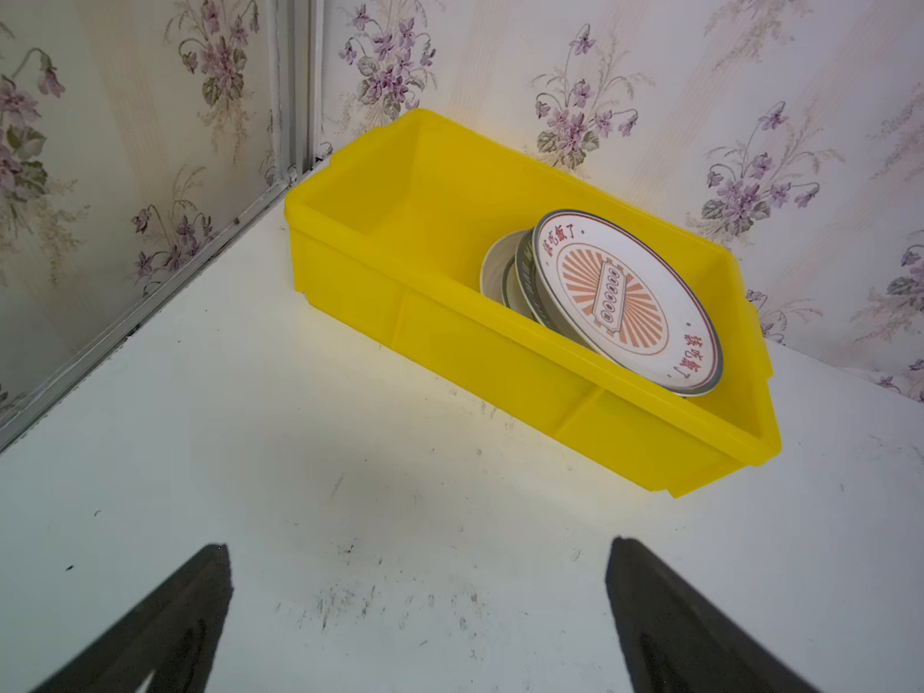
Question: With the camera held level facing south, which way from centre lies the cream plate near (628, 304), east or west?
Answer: West.

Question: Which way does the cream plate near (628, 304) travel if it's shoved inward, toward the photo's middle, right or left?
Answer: Left.

